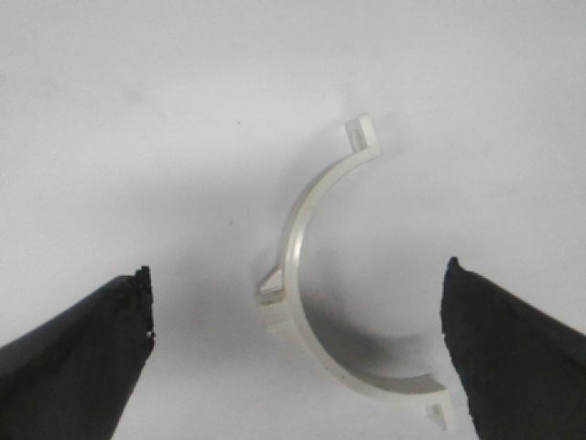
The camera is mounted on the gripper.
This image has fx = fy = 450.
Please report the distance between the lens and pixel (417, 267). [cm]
23cm.
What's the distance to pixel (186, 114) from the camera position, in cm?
Pixel (186, 114) sits about 21cm away.
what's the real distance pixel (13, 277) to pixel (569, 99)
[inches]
Somewhere around 12in.
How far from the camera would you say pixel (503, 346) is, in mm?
Roughly 86mm.
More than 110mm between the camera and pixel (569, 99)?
Yes.
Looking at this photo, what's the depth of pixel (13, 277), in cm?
Roughly 19cm.
